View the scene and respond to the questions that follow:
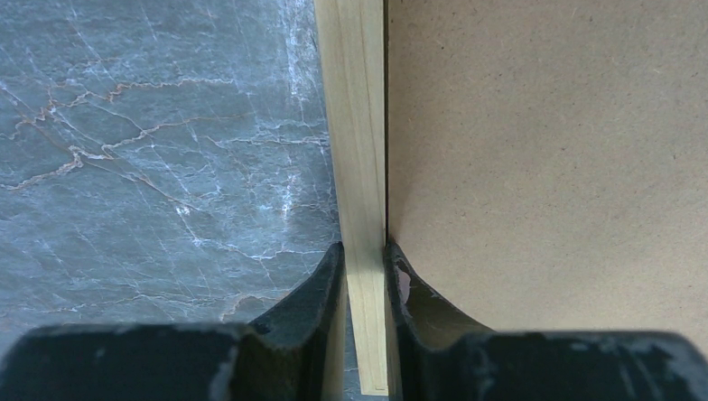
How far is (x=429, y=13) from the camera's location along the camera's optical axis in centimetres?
9.4

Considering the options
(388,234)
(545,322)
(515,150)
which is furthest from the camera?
(545,322)

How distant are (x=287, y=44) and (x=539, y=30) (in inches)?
2.57

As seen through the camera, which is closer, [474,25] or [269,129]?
[474,25]

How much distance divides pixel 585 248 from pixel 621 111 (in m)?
0.059

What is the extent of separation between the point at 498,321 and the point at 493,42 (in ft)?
0.441

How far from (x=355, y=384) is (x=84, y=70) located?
224 mm

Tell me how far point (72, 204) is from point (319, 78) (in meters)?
0.119

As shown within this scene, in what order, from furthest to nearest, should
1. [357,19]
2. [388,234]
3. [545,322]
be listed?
[545,322]
[388,234]
[357,19]

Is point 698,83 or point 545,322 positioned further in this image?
point 545,322

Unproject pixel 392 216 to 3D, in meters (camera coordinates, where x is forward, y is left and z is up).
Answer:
(0.142, -0.014, -0.006)

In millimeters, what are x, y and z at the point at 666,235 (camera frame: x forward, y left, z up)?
(136, -114, -13)

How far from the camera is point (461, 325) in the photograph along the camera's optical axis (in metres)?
0.074

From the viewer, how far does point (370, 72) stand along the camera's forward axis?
0.331ft

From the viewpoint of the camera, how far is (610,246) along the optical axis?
0.143 metres

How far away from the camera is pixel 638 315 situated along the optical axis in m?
0.172

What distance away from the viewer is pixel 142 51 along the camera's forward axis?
113mm

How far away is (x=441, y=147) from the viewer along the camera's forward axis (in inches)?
4.72

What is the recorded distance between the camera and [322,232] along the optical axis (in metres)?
0.160

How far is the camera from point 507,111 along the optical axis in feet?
0.359

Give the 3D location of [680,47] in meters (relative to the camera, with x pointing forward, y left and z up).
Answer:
(0.093, -0.081, 0.038)

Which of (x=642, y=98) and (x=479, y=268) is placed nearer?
(x=642, y=98)

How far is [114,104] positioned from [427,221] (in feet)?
0.363
